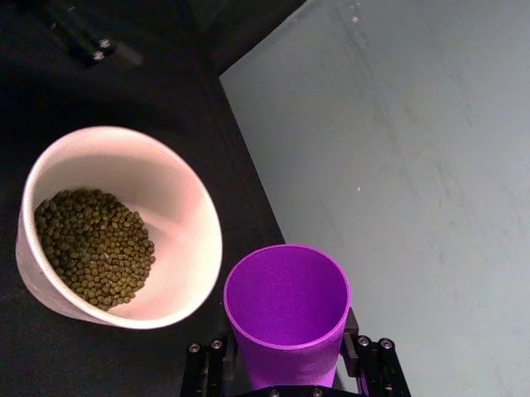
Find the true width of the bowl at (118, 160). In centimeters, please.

Around 13.2 cm.

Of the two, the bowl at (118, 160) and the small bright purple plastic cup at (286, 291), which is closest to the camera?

The small bright purple plastic cup.

